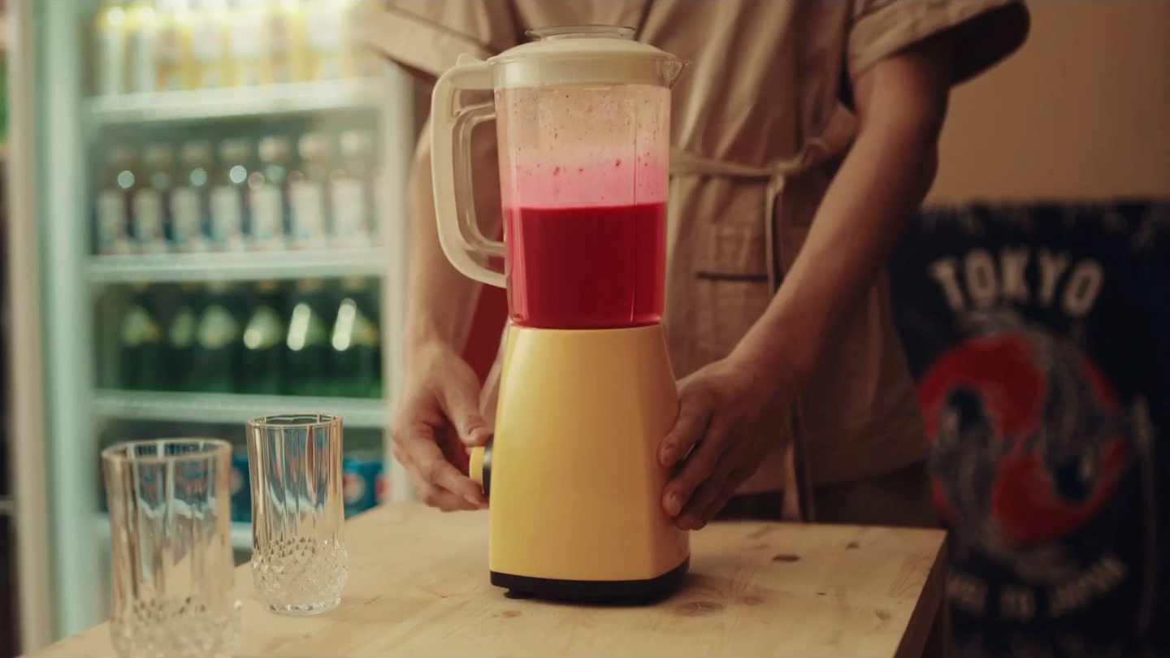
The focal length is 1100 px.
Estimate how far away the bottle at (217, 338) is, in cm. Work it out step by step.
Endpoints: (220, 283), (214, 392)
Physical size ≈ 25.4 cm
Size in pixels = √((220 - 214)² + (392 - 283)²) = 109 px
Depth = focal length · physical size / size in pixels = 1100 · 25.4 / 109 = 256.3 cm
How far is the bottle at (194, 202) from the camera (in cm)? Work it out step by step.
Endpoints: (193, 139), (187, 251)
Physical size ≈ 25.7 cm
Size in pixels = √((193 - 187)² + (251 - 139)²) = 112 px
Depth = focal length · physical size / size in pixels = 1100 · 25.7 / 112 = 252.4 cm
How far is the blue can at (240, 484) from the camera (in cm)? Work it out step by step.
Endpoints: (240, 454), (240, 522)
Physical size ≈ 15.4 cm
Size in pixels = 522 - 454 = 68 px
Depth = focal length · physical size / size in pixels = 1100 · 15.4 / 68 = 249.1 cm
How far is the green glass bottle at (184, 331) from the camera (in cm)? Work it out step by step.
Endpoints: (187, 283), (175, 390)
Physical size ≈ 25.4 cm
Size in pixels = √((187 - 175)² + (390 - 283)²) = 108 px
Depth = focal length · physical size / size in pixels = 1100 · 25.4 / 108 = 258.7 cm
